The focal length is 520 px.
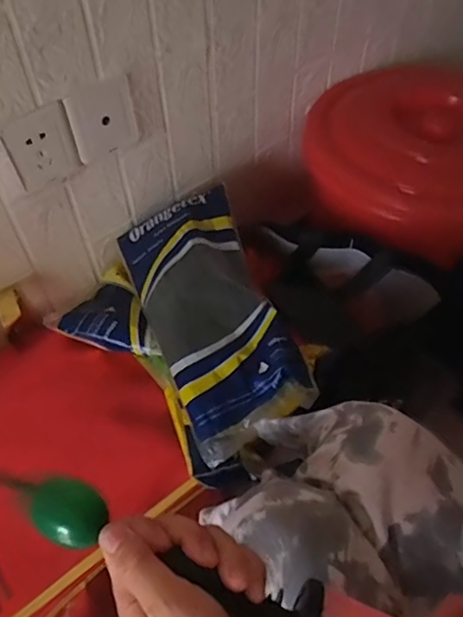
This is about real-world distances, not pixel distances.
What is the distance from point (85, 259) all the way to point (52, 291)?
6.2cm

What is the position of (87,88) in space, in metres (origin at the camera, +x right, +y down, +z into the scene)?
(-0.155, -0.237, 0.573)

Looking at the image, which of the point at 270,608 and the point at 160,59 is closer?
the point at 270,608

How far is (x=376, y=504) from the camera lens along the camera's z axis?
384mm

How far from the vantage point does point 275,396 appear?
58.1 cm

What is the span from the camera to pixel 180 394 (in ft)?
1.909

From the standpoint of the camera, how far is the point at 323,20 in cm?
71.7

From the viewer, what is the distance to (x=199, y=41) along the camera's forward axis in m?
0.628

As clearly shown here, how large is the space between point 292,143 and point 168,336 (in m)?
0.378

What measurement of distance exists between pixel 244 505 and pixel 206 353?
0.751ft

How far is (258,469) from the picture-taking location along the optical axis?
0.603 metres

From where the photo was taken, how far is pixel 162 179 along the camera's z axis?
72.0 centimetres

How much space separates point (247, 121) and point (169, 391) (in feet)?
1.316

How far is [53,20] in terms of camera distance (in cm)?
51.2

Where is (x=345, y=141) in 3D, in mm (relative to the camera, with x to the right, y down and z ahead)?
(151, -222, 708)

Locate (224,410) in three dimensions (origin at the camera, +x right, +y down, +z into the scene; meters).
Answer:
(-0.008, 0.112, 0.568)

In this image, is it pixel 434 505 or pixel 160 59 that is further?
pixel 160 59

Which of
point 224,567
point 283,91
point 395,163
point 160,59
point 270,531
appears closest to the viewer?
point 224,567

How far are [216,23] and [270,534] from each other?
0.554 m

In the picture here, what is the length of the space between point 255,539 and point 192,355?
26.1 centimetres

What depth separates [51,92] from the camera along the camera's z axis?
55.2 centimetres

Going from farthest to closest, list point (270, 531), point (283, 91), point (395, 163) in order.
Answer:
point (283, 91) > point (395, 163) > point (270, 531)

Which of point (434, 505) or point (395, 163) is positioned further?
point (395, 163)
